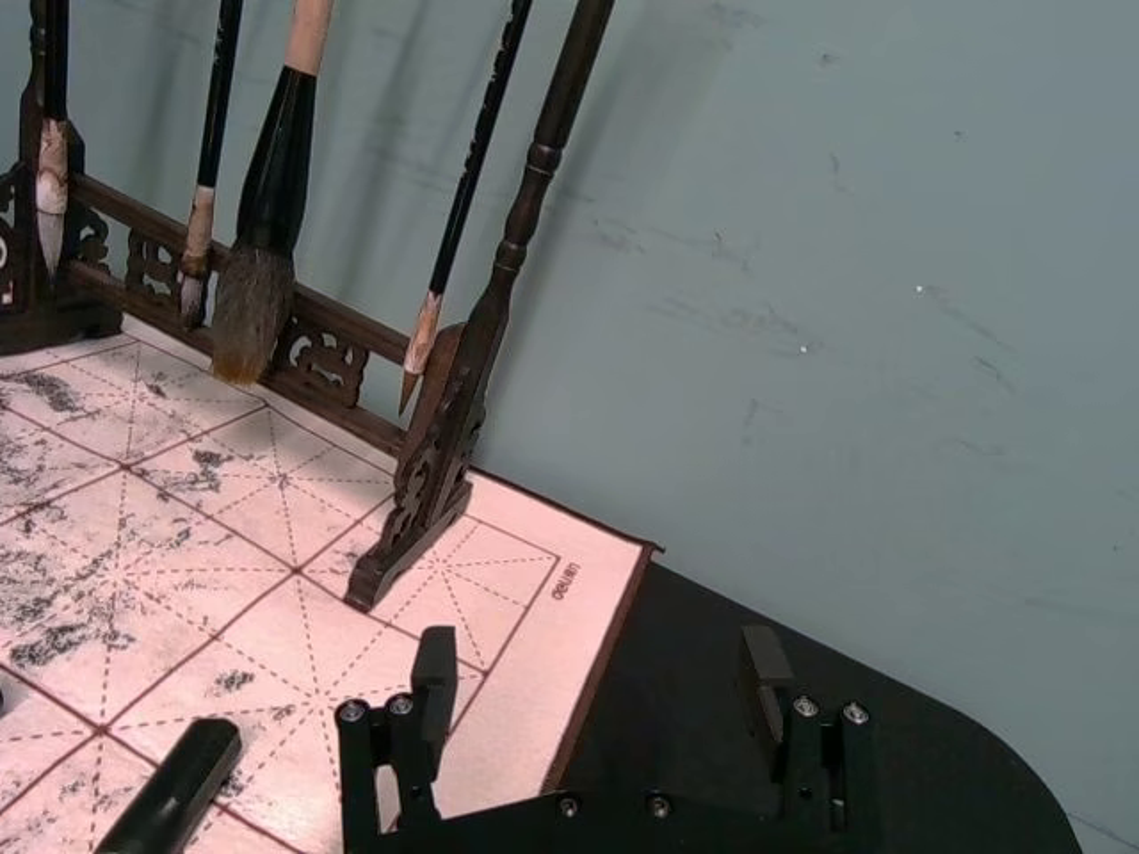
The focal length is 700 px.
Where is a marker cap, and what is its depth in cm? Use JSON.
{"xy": [175, 792], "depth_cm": 20.2}
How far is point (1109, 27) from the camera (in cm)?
29.4
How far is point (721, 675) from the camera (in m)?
0.349
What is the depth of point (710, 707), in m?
0.326
